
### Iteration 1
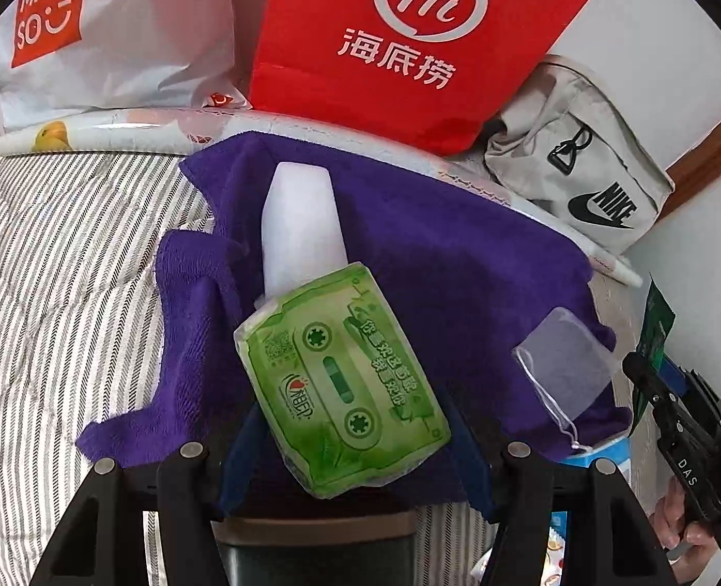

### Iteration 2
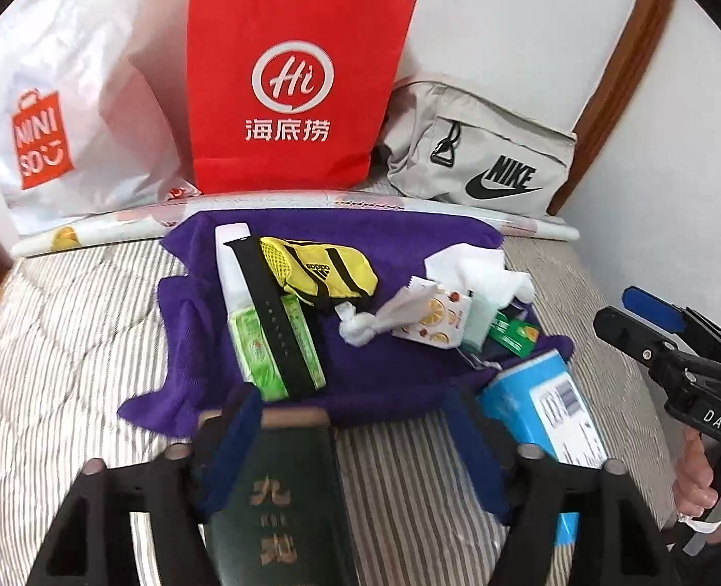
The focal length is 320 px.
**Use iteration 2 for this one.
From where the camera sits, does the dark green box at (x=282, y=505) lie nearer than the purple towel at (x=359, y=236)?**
yes

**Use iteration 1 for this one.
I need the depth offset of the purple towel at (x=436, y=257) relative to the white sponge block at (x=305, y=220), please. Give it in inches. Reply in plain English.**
How much farther the purple towel at (x=436, y=257) is than the white sponge block at (x=305, y=220) from the camera: 3.8 inches.

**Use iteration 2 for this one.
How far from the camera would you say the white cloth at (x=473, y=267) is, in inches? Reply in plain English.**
Measured from the camera, the white cloth at (x=473, y=267) is 11.9 inches away.

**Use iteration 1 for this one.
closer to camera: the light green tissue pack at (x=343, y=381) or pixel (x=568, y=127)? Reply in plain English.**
Between the light green tissue pack at (x=343, y=381) and pixel (x=568, y=127), the lens is nearest to the light green tissue pack at (x=343, y=381).

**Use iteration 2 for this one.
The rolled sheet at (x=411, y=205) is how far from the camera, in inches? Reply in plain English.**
The rolled sheet at (x=411, y=205) lies at roughly 14.6 inches from the camera.

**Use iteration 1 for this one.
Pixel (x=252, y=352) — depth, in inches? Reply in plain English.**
From the lens, pixel (x=252, y=352) is about 4.0 inches away.

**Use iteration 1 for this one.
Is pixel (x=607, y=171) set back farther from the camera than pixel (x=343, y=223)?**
yes

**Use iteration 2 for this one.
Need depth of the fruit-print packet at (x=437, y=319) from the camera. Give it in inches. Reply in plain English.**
The image puts the fruit-print packet at (x=437, y=319) at a depth of 11.1 inches.

